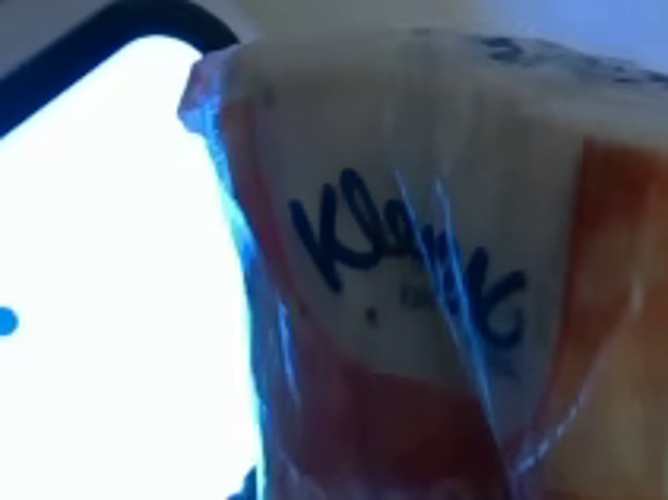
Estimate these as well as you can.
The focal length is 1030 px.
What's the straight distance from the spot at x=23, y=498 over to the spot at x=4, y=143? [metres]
Estimated: 0.049 metres.

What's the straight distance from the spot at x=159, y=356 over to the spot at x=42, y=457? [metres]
Estimated: 0.022 metres.

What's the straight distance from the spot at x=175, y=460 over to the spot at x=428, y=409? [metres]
Estimated: 0.087 metres.

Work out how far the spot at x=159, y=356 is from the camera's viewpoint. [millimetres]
Close to 168 millimetres.

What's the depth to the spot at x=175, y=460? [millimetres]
I'd say 167 millimetres.

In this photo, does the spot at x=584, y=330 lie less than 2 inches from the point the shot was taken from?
no

